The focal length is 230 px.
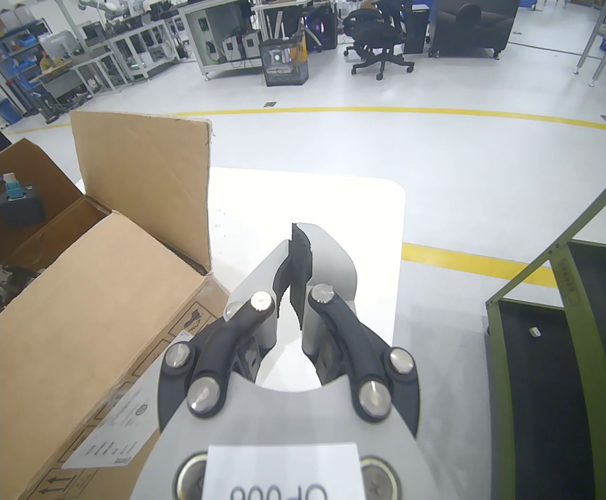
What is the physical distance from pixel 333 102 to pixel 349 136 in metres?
0.646

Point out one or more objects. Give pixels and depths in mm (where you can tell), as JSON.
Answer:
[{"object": "green cart", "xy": [544, 356]}, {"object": "white table", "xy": [359, 208], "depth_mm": 435}]

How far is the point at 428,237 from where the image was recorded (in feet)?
3.540

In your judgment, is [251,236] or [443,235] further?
[443,235]

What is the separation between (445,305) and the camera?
2.901 ft

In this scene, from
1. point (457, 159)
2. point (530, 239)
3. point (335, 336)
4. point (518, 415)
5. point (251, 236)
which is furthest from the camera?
point (457, 159)

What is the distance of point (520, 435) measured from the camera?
1.714 ft

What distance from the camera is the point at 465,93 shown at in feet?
6.099

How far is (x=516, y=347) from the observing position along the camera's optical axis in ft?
2.132

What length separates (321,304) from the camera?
0.272 ft

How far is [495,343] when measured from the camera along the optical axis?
67.2 cm

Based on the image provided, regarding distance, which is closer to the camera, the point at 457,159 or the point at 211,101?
the point at 457,159

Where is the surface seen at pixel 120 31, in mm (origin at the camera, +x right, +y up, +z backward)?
(-2793, 3429, -3340)

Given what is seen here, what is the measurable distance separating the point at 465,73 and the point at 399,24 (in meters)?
0.864

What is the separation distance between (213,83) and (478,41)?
3.276 metres

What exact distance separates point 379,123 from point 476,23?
2.005m

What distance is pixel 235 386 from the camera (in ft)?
0.201

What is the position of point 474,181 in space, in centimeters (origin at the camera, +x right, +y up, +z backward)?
(105.5, 35.2, -124.2)
